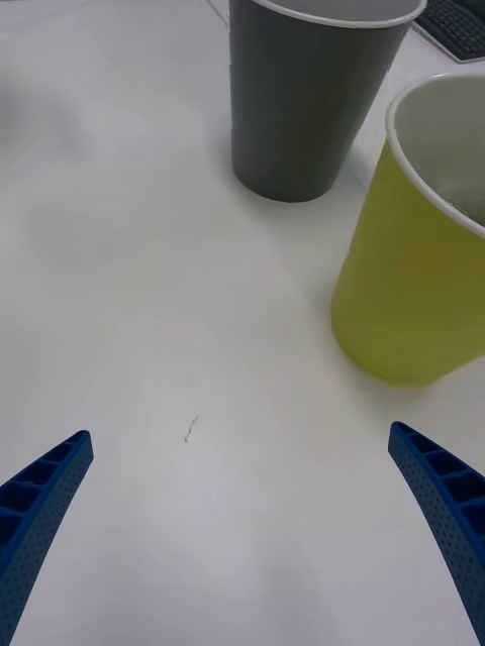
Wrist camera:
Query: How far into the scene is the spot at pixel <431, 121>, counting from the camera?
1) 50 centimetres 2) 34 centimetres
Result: 2)
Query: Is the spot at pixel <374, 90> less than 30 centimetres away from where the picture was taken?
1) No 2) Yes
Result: 1)
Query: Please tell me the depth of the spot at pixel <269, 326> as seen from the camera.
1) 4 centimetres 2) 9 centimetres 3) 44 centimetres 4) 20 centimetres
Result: 3)
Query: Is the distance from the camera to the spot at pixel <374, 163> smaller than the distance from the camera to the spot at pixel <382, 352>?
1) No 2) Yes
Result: 1)
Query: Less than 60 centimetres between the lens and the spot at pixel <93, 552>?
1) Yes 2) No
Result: 1)
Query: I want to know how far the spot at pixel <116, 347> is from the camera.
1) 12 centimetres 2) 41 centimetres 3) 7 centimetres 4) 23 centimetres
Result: 2)
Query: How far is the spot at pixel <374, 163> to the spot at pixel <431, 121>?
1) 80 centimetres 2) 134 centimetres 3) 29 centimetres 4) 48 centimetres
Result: 3)
